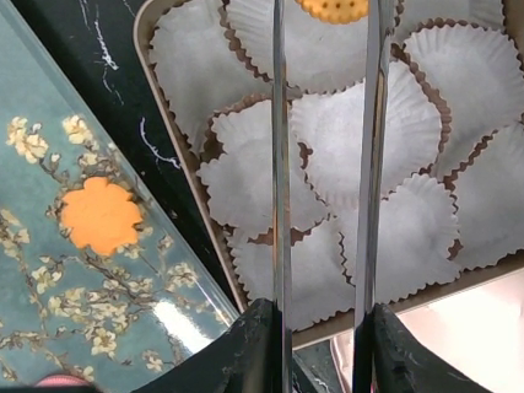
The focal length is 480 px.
For the shortest reach from an image edge to the orange flower located at column 101, row 215, should the arm enter from the right or left edge?
Answer:
left
Suppose someone pokes the orange flower located at column 101, row 215 so it slides right in the picture; does it go away from the centre or toward the centre of the frame?
Answer:
toward the centre
